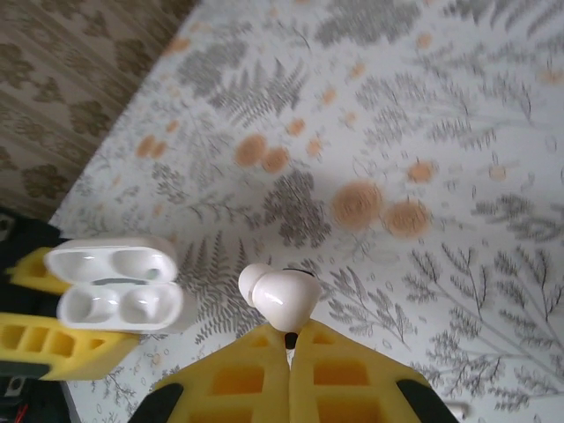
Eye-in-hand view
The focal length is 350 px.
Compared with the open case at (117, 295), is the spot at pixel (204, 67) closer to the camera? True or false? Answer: false
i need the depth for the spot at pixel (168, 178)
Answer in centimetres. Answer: roughly 43.0 cm
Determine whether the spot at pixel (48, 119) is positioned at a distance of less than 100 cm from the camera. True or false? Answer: true
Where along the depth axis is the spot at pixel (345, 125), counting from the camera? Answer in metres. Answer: roughly 0.310 m
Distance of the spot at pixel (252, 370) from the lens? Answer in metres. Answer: roughly 0.071 m
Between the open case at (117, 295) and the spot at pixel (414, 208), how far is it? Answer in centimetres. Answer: roughly 19.3 cm
